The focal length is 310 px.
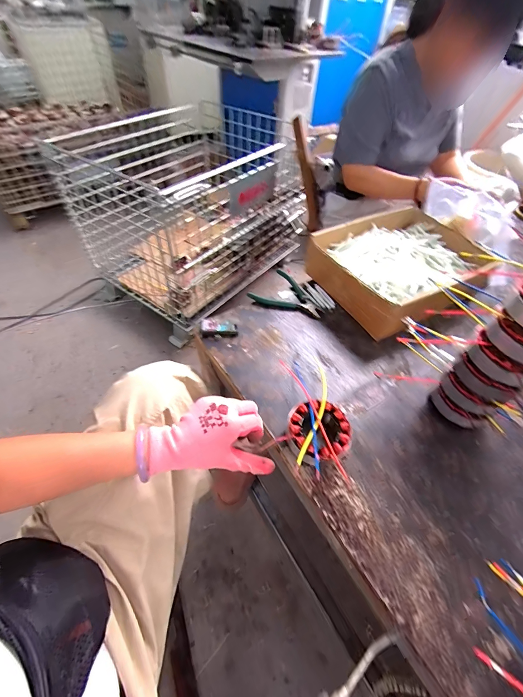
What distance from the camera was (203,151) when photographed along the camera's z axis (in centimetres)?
152.5

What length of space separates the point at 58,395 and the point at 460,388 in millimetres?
1245

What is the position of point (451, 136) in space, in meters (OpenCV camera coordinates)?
(0.588, -0.657, 0.967)

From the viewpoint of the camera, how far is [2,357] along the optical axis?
125.7 cm

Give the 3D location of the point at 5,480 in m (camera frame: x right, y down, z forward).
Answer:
(-0.261, 0.134, 0.319)

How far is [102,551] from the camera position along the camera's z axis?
1.245 feet

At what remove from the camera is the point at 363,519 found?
39.0 centimetres

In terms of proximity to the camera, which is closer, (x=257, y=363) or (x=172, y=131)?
(x=257, y=363)

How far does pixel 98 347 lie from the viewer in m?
1.238

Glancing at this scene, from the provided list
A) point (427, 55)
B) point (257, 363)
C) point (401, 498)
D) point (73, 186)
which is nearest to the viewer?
point (401, 498)

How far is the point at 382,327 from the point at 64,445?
1.670 ft

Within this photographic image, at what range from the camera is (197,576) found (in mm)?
787

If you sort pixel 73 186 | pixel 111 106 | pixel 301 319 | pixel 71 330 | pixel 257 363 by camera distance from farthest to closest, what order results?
pixel 111 106 → pixel 71 330 → pixel 73 186 → pixel 301 319 → pixel 257 363

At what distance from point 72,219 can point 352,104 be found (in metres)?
1.099

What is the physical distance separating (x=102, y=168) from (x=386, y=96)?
3.084 ft

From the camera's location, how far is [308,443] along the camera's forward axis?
0.407 meters

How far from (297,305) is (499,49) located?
74.6 centimetres

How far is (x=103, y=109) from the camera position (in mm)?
2040

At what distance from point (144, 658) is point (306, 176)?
4.356ft

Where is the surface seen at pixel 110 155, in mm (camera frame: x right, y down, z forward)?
(-671, -860, 1390)

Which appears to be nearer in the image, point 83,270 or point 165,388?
point 165,388

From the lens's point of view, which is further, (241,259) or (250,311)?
(241,259)

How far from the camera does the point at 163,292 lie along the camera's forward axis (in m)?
1.258
